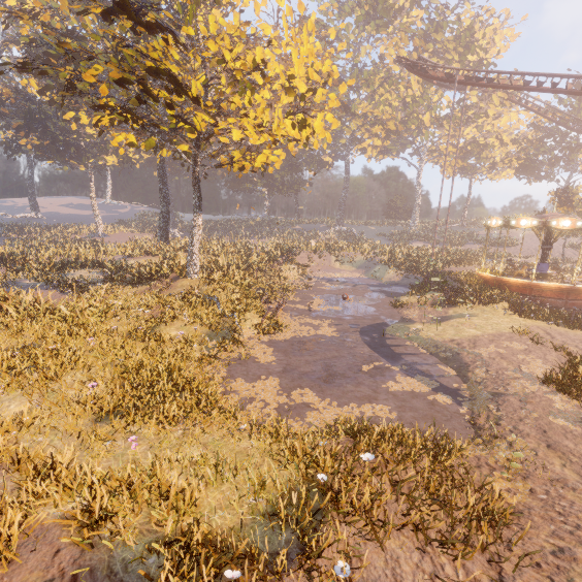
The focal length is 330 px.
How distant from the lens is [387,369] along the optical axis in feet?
36.1

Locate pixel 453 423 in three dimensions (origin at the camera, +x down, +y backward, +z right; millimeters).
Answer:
(3301, -8052, 4023)

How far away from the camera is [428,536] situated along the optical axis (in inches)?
179

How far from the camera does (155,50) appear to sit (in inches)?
486

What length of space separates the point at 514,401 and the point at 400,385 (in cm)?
285

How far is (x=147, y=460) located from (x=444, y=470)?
5.44m

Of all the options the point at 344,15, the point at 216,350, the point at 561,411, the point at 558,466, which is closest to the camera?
the point at 558,466

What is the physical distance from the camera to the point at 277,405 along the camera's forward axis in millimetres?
8561

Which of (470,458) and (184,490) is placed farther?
(470,458)

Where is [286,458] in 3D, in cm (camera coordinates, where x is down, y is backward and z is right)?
(286, -552, -8)

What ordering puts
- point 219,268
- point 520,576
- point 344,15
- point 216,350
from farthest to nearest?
point 344,15 > point 219,268 > point 216,350 > point 520,576

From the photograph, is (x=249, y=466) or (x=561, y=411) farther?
(x=561, y=411)

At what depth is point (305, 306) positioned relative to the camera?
19069 mm

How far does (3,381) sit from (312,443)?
7.95m

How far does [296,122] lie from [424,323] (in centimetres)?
1113

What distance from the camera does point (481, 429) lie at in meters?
7.69

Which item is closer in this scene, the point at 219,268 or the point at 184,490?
the point at 184,490

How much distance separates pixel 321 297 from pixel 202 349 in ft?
37.4

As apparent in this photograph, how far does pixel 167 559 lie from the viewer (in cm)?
395

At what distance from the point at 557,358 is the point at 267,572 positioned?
1209 centimetres

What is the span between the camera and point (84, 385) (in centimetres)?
838

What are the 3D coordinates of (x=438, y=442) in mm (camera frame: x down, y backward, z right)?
(3420, -7311, 3311)

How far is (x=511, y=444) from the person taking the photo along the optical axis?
6.85 meters
